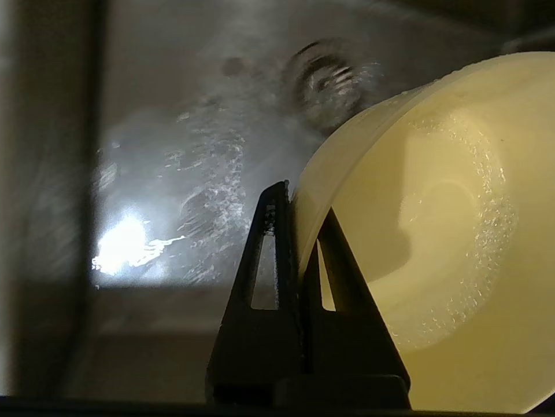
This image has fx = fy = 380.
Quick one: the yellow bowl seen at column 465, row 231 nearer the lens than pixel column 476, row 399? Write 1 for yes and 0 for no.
0
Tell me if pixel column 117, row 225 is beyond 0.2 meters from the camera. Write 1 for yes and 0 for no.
1
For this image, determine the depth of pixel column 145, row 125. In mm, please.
362 millimeters.
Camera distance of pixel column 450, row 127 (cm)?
15 centimeters.
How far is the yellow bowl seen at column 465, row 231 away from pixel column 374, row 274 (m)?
0.04 meters.
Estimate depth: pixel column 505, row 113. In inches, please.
6 inches.
